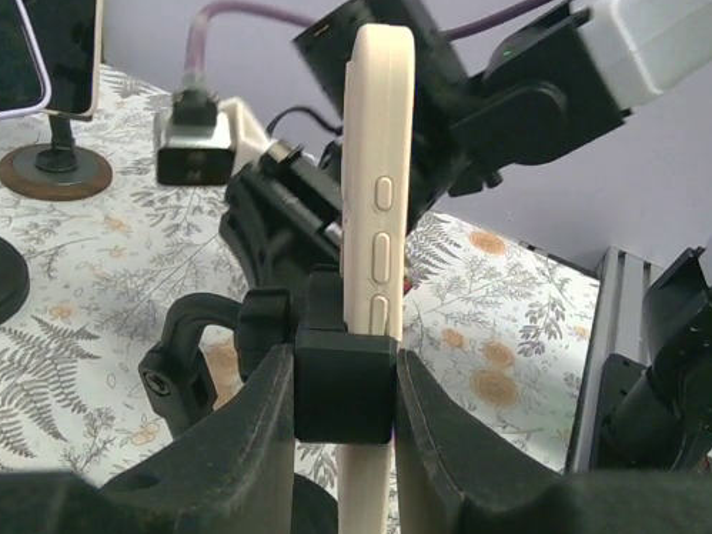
How far is the surface at x=23, y=367 from me, looking through this camera? Answer in a sentence. It's roughly 0.380 m from the lens.
How far is the surface at x=127, y=133 from me, looking through this camera? Answer in a sentence. It's roughly 0.650 m from the lens.
How far is the surface at x=707, y=391 from me, looking through this camera? Answer in a sentence. It's roughly 0.354 m from the lens.
How far is the surface at x=645, y=43 from me, looking through this camera? Answer in a sentence. It's roughly 0.282 m from the lens.
How far is the surface at x=451, y=491 from me, looking through this camera? Answer in a sentence. It's roughly 0.067 m from the lens.
How far is the surface at x=434, y=397 from me, looking through this camera? Answer in a sentence. It's roughly 0.109 m from the lens.
